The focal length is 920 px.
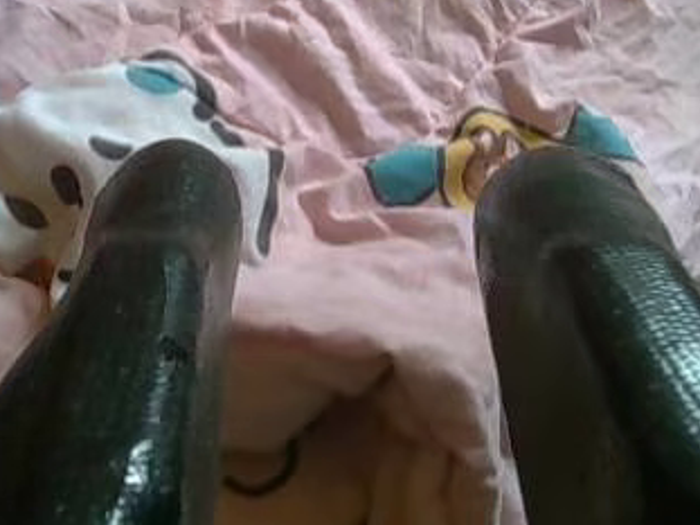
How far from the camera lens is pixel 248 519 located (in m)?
0.29

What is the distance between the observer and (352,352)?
259mm

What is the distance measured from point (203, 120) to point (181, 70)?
3.3cm

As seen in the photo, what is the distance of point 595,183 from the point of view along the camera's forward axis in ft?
0.27

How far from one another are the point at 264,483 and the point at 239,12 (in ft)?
0.79

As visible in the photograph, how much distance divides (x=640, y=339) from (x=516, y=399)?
0.085ft

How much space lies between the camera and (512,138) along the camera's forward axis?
0.40m

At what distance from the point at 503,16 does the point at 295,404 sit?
24.8 centimetres

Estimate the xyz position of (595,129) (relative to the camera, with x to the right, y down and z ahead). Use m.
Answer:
(0.106, -0.058, 0.393)

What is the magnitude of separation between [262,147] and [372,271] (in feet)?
0.25

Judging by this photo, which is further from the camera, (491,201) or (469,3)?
(469,3)

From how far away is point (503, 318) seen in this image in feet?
0.30

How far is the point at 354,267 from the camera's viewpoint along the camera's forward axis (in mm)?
305

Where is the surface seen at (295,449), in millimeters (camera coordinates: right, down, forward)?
(-18, 60, 301)

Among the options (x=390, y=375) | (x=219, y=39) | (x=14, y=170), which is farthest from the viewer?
(x=219, y=39)

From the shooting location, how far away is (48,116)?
335mm

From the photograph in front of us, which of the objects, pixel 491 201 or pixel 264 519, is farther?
pixel 264 519

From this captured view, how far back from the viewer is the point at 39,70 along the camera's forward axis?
0.39 metres

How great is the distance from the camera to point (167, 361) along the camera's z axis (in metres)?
0.07

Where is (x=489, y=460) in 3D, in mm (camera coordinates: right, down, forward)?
(38, 54, 262)

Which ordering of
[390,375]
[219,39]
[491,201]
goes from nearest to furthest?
1. [491,201]
2. [390,375]
3. [219,39]

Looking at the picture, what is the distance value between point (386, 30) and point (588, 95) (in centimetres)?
9.8
